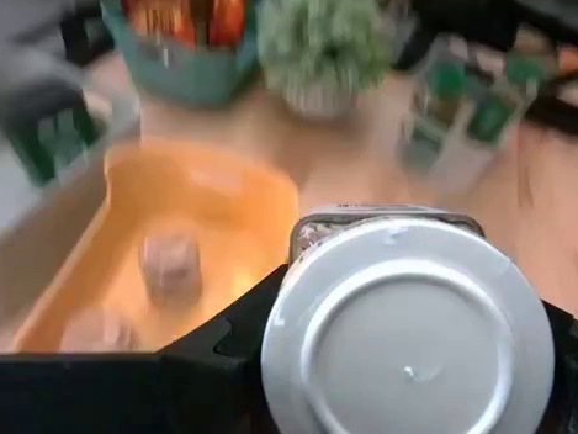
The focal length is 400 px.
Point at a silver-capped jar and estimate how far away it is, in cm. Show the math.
Pixel: (406, 322)
Edges: (268, 320), (549, 320)
Apparent size = 549 - 268 = 281 px
Real size: about 4.4 cm
Depth = focal length * real size / apparent size = 400 * 4.4 / 281 = 6.3 cm
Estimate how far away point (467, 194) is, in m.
0.458
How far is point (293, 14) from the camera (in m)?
0.395
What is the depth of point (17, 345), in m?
0.225
